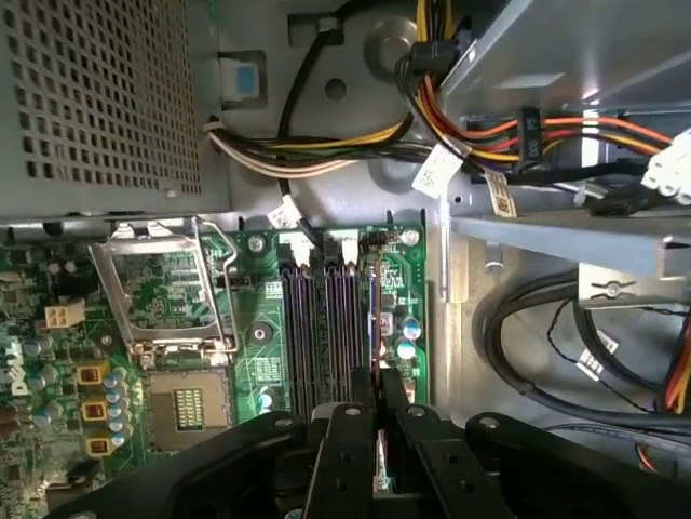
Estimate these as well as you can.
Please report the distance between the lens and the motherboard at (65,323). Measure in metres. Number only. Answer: 0.195
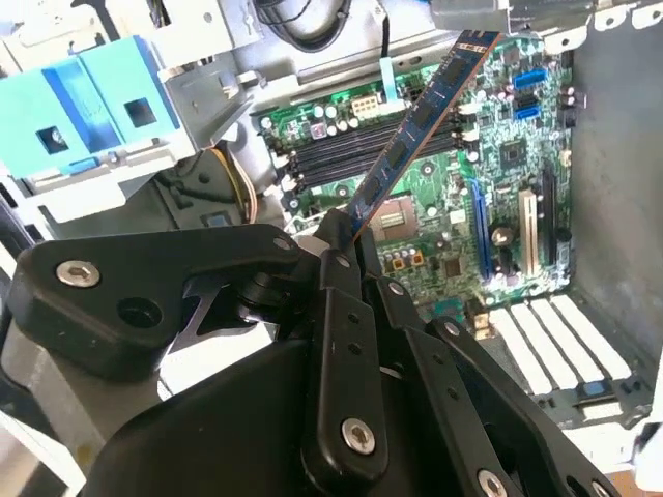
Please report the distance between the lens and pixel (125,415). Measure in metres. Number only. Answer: 0.063
